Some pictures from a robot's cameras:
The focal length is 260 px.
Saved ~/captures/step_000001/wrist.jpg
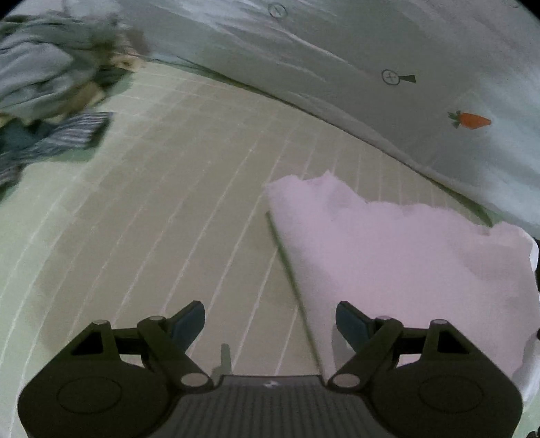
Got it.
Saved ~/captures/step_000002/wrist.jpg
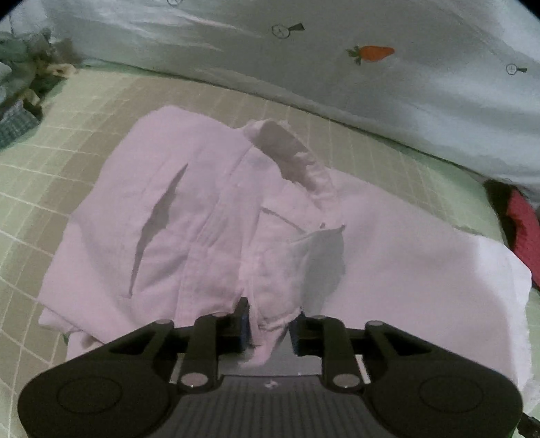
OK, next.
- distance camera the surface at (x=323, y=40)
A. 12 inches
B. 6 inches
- A
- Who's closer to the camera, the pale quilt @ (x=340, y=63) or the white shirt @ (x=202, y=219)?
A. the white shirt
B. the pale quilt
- A
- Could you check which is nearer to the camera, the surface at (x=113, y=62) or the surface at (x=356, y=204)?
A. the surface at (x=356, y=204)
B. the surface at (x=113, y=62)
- A
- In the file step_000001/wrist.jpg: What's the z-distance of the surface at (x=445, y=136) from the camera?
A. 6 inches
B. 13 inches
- B
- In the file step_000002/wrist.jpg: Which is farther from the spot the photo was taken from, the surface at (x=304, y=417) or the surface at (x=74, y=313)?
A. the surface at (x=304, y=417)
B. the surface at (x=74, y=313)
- B
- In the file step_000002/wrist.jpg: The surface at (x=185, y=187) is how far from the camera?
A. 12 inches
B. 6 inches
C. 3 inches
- B
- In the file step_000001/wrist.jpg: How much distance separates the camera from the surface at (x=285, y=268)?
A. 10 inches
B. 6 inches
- A
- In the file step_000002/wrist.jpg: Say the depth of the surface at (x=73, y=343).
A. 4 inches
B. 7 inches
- A
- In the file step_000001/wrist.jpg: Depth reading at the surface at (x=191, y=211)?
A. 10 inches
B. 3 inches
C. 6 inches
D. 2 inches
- A
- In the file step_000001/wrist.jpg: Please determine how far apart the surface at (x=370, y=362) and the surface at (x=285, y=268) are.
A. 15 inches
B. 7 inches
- B
